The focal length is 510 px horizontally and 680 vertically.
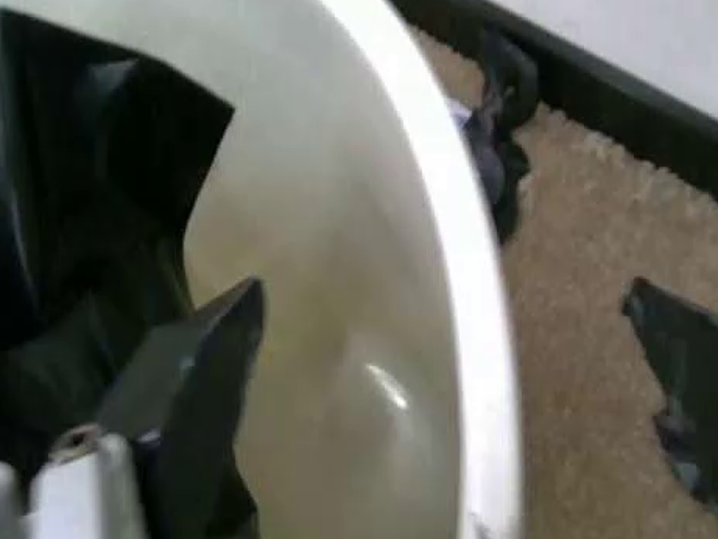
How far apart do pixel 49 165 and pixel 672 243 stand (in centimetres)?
36.1

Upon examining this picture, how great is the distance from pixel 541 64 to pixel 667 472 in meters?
0.227

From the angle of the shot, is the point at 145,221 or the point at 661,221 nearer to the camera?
the point at 145,221

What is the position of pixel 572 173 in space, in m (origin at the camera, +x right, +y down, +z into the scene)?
(0.160, -0.054, 0.373)

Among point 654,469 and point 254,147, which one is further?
point 654,469

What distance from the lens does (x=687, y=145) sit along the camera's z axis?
12.72 inches

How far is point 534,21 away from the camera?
360 millimetres

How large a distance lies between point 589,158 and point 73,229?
33.3cm

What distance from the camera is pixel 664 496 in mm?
297

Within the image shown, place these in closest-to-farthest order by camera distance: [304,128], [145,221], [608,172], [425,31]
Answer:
[304,128] < [145,221] < [608,172] < [425,31]

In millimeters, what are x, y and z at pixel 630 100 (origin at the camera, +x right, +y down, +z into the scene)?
(184, -86, 334)

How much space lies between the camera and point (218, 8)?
6.79 inches

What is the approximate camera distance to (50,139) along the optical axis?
0.198 metres

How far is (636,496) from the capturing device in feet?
0.989

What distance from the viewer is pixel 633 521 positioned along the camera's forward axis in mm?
298

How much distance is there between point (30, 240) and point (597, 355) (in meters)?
0.320

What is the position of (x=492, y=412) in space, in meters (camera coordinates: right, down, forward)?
(0.023, 0.019, 0.087)

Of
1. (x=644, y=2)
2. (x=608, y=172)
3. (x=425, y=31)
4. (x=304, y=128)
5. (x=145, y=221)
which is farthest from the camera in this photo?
(x=425, y=31)

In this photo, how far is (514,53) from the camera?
14.69 inches

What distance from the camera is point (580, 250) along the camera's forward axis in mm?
356

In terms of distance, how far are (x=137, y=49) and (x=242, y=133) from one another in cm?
4.2

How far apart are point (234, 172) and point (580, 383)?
0.811 feet

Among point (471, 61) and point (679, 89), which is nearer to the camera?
point (679, 89)
